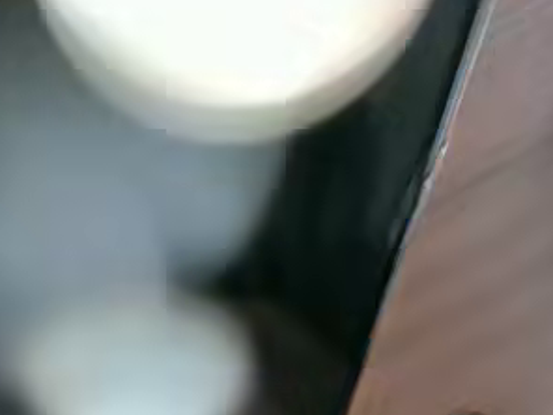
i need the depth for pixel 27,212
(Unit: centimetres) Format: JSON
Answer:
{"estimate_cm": 8.3}
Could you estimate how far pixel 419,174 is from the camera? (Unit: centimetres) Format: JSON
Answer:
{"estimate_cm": 9.9}
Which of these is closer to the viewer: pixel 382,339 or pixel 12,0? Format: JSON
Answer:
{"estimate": "pixel 12,0"}
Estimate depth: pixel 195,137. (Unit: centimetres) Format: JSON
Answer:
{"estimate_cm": 8.4}
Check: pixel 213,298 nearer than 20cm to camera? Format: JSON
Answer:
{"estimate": true}
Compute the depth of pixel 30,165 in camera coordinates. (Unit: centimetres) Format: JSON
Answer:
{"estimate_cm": 8.0}
